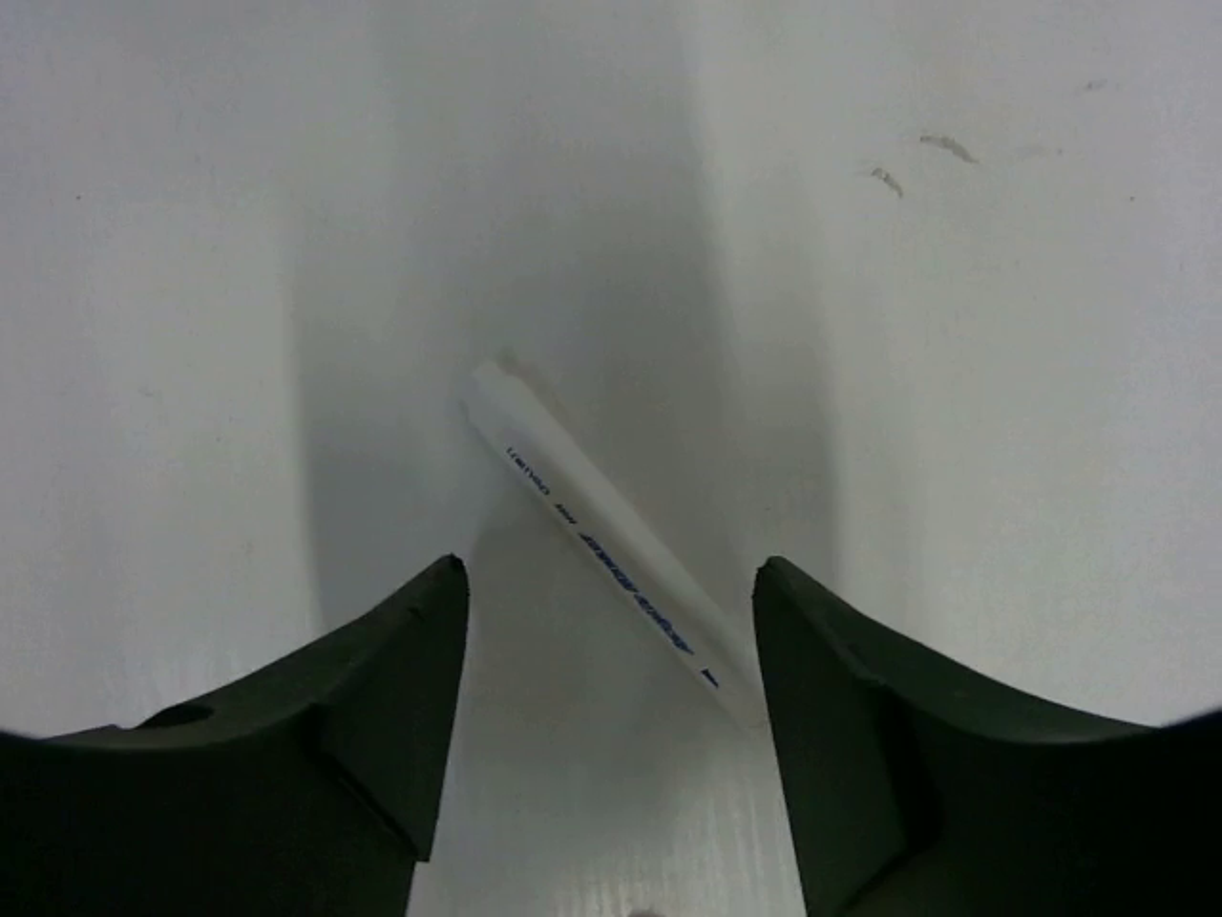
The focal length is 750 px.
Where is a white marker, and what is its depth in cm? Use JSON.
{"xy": [520, 428], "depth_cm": 16.0}
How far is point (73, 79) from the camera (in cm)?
15.8
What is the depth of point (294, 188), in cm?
16.0
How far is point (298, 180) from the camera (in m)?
0.16
